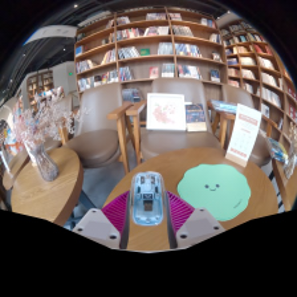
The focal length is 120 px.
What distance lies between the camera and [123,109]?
69.3cm

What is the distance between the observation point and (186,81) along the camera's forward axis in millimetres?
835

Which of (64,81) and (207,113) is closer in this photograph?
(207,113)

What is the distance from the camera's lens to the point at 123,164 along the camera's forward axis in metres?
0.851

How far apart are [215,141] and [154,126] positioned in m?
0.446

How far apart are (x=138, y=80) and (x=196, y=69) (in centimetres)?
93.5

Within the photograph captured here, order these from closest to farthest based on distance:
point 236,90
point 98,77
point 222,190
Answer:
point 222,190 < point 236,90 < point 98,77

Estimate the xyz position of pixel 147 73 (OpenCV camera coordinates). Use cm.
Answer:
(-1.4, -128.1, 170.3)

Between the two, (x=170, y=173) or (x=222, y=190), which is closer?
(x=222, y=190)

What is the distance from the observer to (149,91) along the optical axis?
189.2 centimetres

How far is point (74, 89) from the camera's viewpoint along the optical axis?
14.342 ft

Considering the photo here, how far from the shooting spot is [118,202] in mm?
117

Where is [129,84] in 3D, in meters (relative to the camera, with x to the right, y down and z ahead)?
(-0.343, -1.132, 1.819)

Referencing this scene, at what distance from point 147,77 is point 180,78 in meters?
1.126

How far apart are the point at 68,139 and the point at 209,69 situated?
7.690ft

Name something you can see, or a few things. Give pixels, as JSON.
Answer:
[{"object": "mouse", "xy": [147, 199]}]

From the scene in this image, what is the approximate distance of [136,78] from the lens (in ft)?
5.783

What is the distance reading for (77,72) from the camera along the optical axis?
4.795ft
